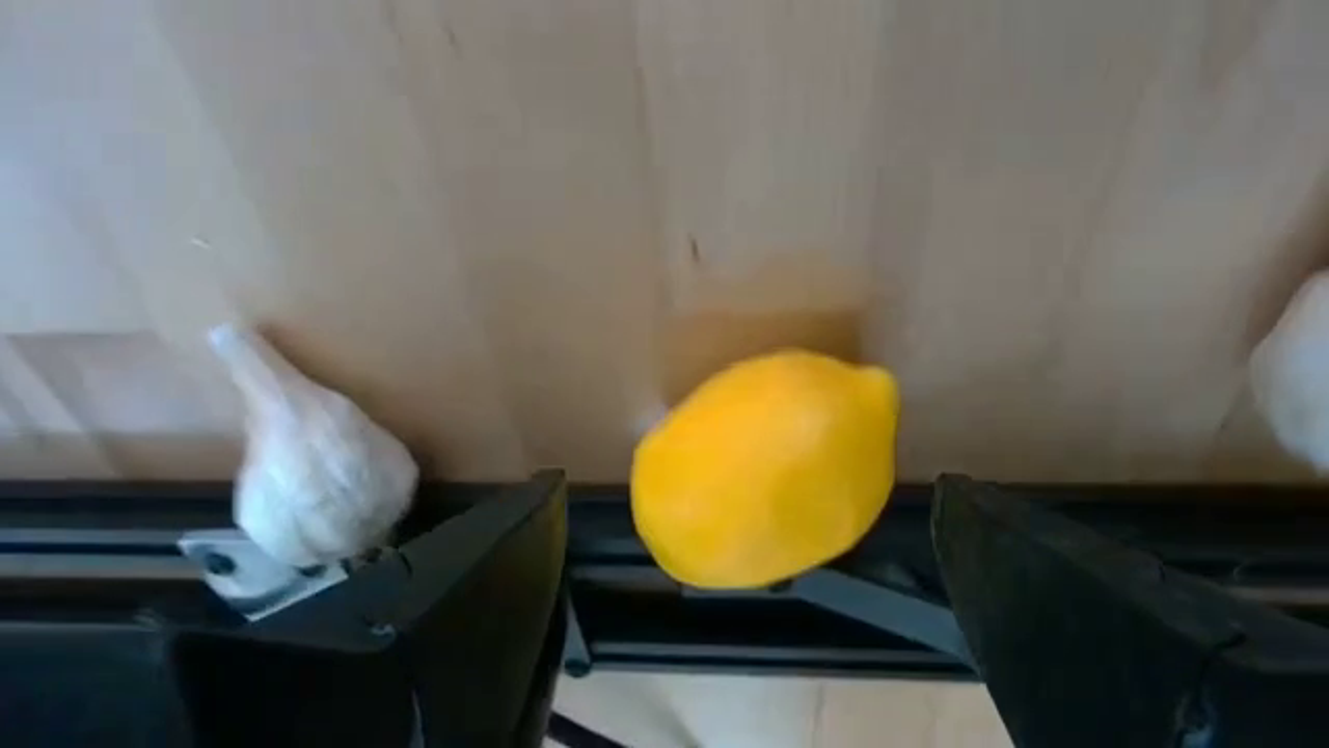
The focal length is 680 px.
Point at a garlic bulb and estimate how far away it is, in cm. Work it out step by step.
Location: (312, 476)
Opposite edges: (234, 514), (333, 390)
Size in the image = √((333 − 234)² + (514 − 390)²) = 159 px
Actual size ≈ 4.3 cm
Depth = focal length × actual size ÷ size in the image = 680 × 4.3 ÷ 159 = 18.4 cm
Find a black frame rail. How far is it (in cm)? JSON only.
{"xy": [125, 518], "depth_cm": 20.4}
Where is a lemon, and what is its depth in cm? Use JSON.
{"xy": [769, 468], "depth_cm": 13.7}
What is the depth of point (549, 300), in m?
0.16
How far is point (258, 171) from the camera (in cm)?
14.4
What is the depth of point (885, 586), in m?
0.17
